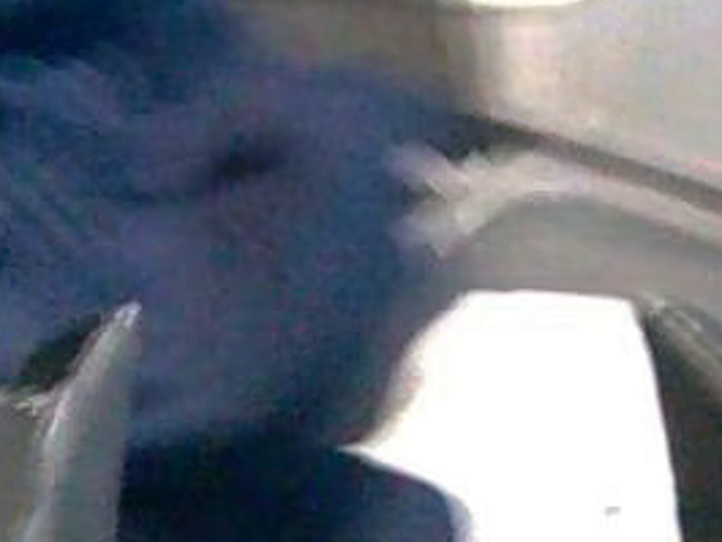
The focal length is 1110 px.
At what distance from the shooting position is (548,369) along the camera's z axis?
334 millimetres

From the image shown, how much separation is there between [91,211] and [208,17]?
3.5cm

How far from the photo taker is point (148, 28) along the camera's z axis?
156 mm

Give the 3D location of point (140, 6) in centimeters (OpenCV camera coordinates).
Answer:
(-3.2, -3.8, 15.6)

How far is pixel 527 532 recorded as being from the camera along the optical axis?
0.294 metres

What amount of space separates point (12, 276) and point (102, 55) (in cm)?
4.1

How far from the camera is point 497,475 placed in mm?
304

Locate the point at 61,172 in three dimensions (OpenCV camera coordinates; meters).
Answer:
(-0.040, -0.013, 0.143)

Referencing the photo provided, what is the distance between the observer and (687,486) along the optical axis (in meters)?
0.101

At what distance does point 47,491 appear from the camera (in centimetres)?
7.8

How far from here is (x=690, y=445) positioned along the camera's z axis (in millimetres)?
100

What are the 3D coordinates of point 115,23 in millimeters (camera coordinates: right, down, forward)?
(-36, -36, 156)

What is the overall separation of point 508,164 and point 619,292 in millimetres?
65

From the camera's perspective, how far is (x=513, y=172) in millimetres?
387

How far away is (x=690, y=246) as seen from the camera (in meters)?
0.359
